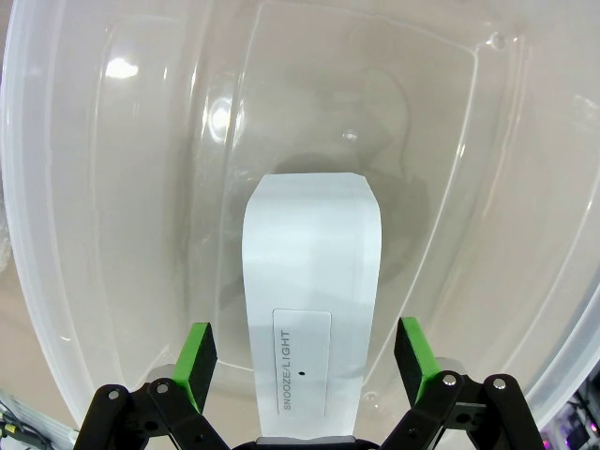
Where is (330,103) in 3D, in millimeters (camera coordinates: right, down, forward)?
(15, -63, 157)

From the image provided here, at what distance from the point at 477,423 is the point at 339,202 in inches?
3.61

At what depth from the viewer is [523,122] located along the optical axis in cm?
14.8

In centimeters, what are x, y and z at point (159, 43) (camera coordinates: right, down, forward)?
(-7.3, -9.8, 14.8)

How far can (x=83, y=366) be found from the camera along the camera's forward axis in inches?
4.82

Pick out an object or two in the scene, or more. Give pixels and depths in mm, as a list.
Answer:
- tub wall (93, 187): 184 mm
- bare clock (312, 262): 109 mm

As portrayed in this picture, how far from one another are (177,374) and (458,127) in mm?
170

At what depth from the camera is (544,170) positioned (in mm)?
157

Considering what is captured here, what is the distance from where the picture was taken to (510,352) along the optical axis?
21.4cm

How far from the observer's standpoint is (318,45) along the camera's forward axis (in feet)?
0.478

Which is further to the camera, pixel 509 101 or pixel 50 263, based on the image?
pixel 509 101

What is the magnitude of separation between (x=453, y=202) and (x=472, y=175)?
0.059ft

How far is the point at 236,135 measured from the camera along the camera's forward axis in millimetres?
167

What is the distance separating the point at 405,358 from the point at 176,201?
0.471 ft

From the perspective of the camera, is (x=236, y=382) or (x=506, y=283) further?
(x=236, y=382)

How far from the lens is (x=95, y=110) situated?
0.538 ft

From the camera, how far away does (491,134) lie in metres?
0.154

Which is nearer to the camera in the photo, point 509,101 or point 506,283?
point 509,101
